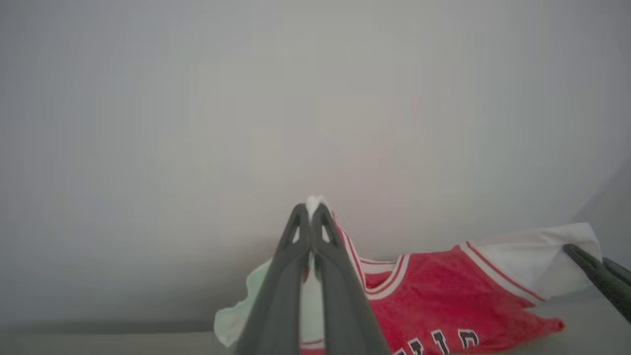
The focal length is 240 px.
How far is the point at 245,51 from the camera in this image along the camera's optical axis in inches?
8.08

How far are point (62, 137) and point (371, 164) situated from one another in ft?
1.057

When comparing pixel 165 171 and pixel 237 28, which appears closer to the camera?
pixel 237 28

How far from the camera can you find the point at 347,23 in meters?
0.205

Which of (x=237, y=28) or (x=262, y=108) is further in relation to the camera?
(x=262, y=108)

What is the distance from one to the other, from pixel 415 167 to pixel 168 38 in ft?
0.961

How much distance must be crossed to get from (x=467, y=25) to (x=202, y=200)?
1.084ft

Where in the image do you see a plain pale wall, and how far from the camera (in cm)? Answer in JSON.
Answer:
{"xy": [315, 98], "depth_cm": 23.6}

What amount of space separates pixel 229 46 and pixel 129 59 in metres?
0.084

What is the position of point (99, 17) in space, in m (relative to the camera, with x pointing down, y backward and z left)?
(-0.133, -0.175, 0.167)

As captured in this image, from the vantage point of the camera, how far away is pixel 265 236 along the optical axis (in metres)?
0.352

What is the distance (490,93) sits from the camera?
26.2 centimetres

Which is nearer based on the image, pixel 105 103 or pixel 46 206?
pixel 105 103

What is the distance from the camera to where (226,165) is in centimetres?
26.5

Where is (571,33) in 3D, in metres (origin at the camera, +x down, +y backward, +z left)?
(-0.165, -0.235, -0.270)

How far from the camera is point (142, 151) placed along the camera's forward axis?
0.240 metres

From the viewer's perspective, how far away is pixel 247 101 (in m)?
0.229

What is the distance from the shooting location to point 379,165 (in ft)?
0.984

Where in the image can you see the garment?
(433, 286)
